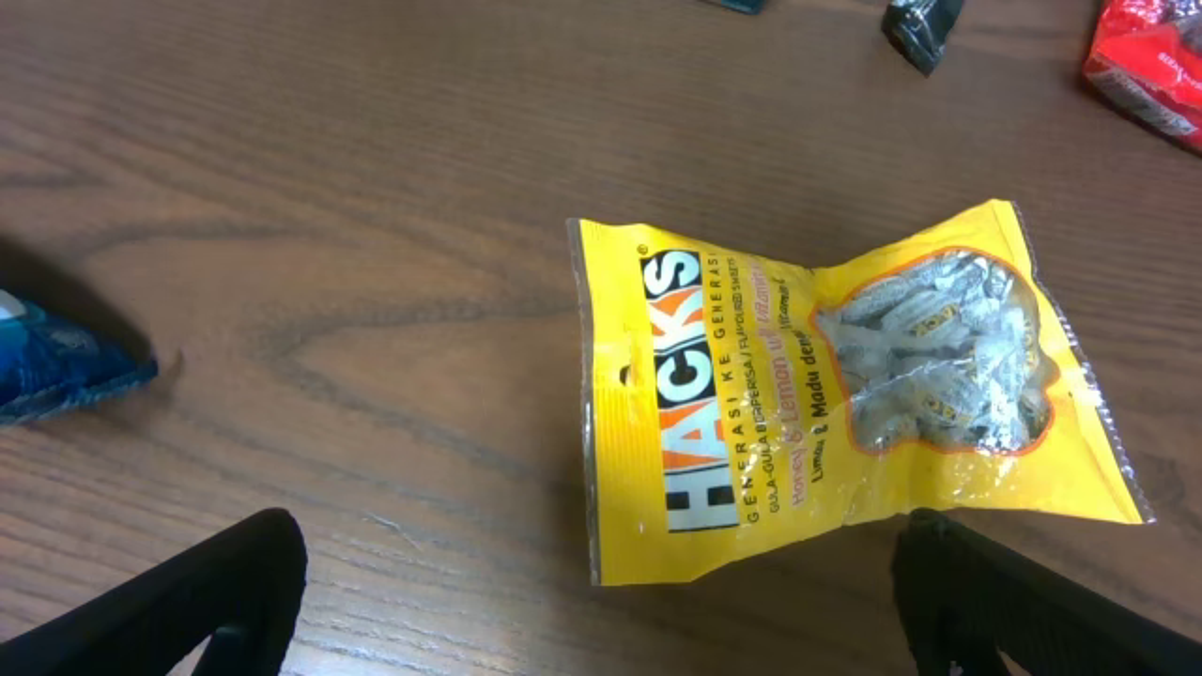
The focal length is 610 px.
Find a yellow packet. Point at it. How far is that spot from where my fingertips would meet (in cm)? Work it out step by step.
Where the fingertips would meet: pixel (594, 559), depth ≈ 9.5 cm
Yellow packet: pixel (816, 400), depth ≈ 17.6 cm
Forward = object depth - fingertip depth = 17.6 - 9.5 = 8.1 cm
Right of the fingertips ≈ 6.4 cm
Down from the fingertips ≈ -1.6 cm
Straight-line distance = √(forward² + right² + down²) = √(8.1² + 6.4² + (-1.6)²) = 10.4 cm
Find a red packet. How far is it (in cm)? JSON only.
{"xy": [1146, 53], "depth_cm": 24.5}
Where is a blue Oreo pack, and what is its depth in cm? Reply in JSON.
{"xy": [64, 368], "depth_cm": 18.2}
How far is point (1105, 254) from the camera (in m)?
0.242
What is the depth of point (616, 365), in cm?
18.5
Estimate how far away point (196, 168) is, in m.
0.241
